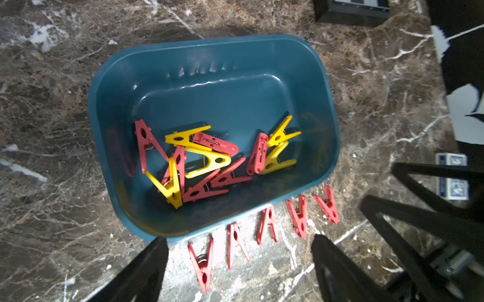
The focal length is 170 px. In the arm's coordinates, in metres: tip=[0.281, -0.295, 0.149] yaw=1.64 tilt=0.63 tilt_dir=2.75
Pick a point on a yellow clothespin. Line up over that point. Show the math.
Yellow clothespin: at (215, 162)
Where the gripper would land: (208, 201)
Gap right in the picture ≈ 0.009 m
Gap up in the picture ≈ 0.041 m
Picture right, in the arm's axes = (cos(yaw), sin(yaw)) = (cos(1.64), sin(1.64)) = (-0.069, 0.998)
Picture up, in the arm's axes = (-sin(yaw), cos(yaw)) = (-0.998, -0.069)
Move = gap right × picture right + gap up × picture up = 0.009 × (-0.069, 0.998) + 0.041 × (-0.998, -0.069) = (-0.042, 0.006) m
Target = tip + move = (0.281, -0.295) + (-0.042, 0.006) = (0.239, -0.289) m
Distance to move = √((-0.042)² + 0.006²) = 0.042 m
Lined up before moving (within 0.02 m)? 0.042 ≥ 0.02, so no
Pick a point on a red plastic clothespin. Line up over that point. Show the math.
Red plastic clothespin: at (328, 205)
Where the gripper would land: (208, 201)
Gap right in the picture ≈ 0.194 m
Gap up in the picture ≈ -0.024 m
Picture right, in the arm's axes = (cos(yaw), sin(yaw)) = (cos(1.64), sin(1.64)) = (-0.069, 0.998)
Picture up, in the arm's axes = (-sin(yaw), cos(yaw)) = (-0.998, -0.069)
Move = gap right × picture right + gap up × picture up = 0.194 × (-0.069, 0.998) + (-0.024) × (-0.998, -0.069) = (0.011, 0.195) m
Target = tip + move = (0.281, -0.295) + (0.011, 0.195) = (0.292, -0.100) m
Distance to move = √(0.011² + 0.195²) = 0.195 m
Lined up before moving (within 0.02 m)? 0.195 ≥ 0.02, so no
